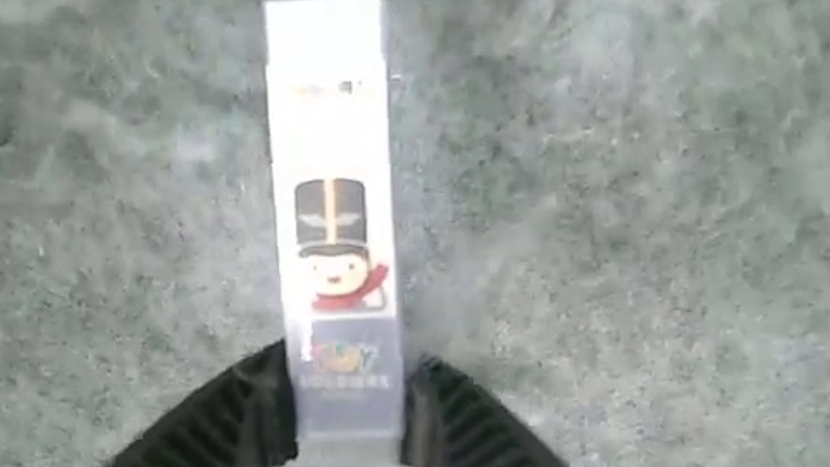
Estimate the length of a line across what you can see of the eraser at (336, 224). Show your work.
Real size ≈ 1.8 cm
Edges: (278, 228), (392, 222)
Apparent size = sqrt((392 - 278)^2 + (228 - 222)^2) = 114 px
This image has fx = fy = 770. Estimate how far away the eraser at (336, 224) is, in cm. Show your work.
Depth = focal length * real size / apparent size = 770 * 1.8 / 114 = 12.2 cm
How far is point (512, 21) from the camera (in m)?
0.15
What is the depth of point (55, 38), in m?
0.15
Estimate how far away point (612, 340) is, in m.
0.18
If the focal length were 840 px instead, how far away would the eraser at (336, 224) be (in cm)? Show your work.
Depth = focal length * real size / apparent size = 840 * 1.8 / 114 = 13.3 cm
